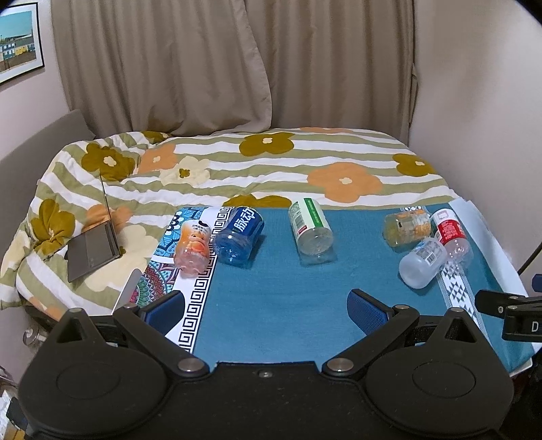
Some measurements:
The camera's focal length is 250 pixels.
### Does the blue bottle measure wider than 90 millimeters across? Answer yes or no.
No

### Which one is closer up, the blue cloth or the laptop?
The blue cloth

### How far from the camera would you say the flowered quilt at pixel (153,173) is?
1084 millimeters

